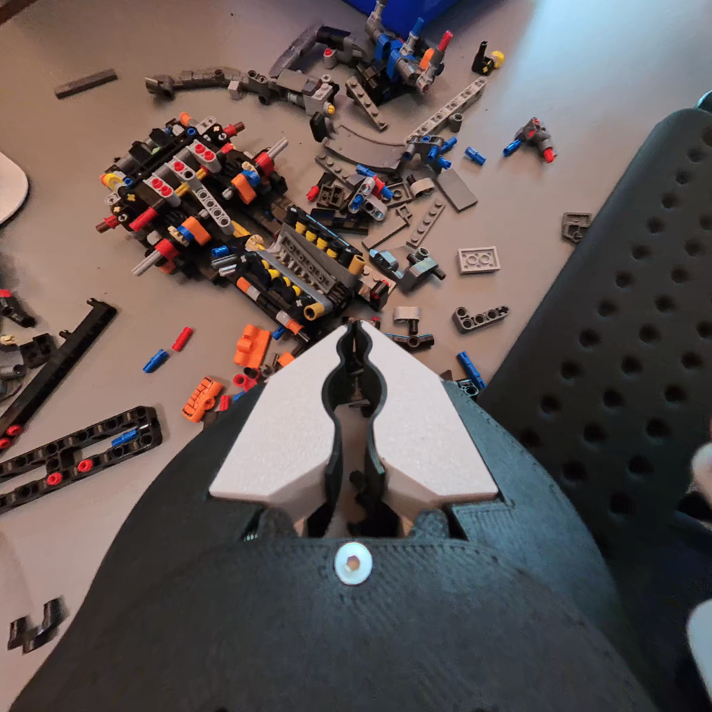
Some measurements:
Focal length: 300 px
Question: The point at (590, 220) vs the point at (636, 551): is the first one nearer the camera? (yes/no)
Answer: no

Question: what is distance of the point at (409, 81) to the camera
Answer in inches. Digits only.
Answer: 8.2

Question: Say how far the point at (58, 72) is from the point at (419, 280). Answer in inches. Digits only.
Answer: 13.5

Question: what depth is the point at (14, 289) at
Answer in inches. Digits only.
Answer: 7.6

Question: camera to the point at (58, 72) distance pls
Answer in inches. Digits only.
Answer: 9.6

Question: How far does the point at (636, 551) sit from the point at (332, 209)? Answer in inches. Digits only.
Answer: 9.6

